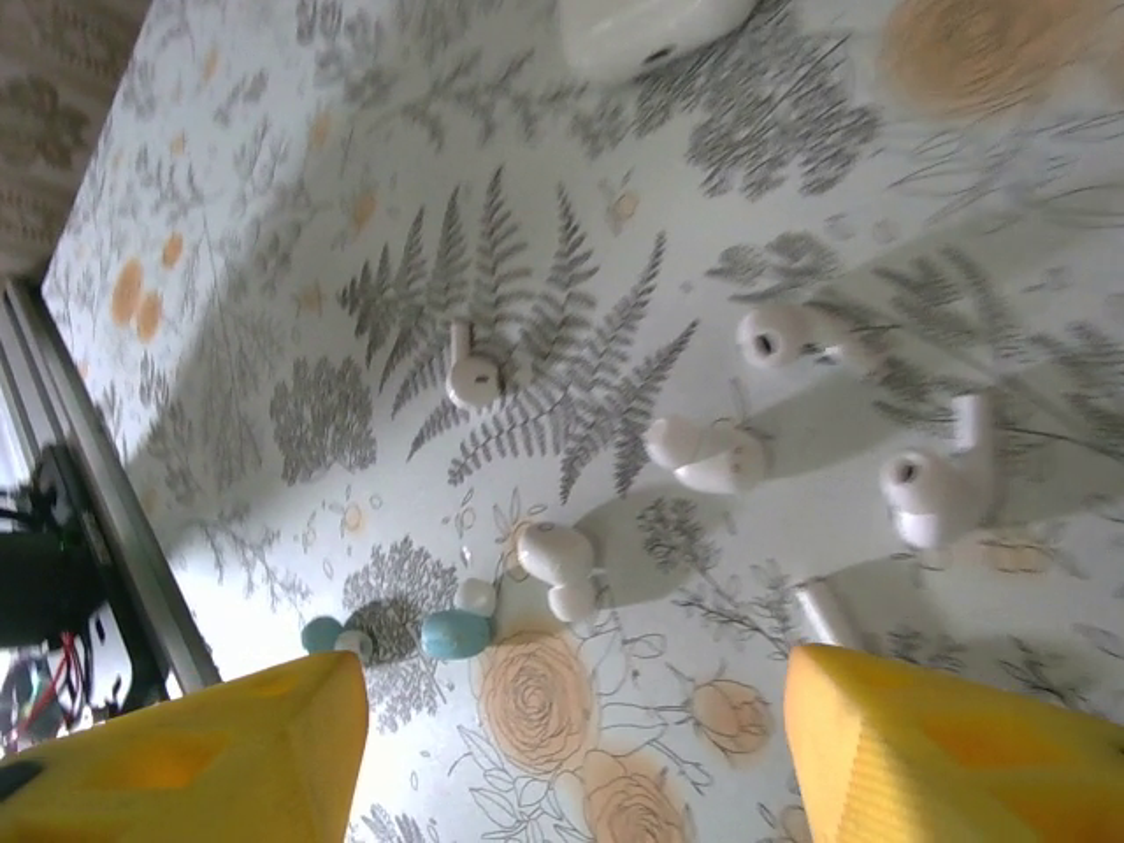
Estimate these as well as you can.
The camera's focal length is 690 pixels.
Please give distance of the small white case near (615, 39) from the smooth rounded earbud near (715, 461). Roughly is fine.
0.12 m.
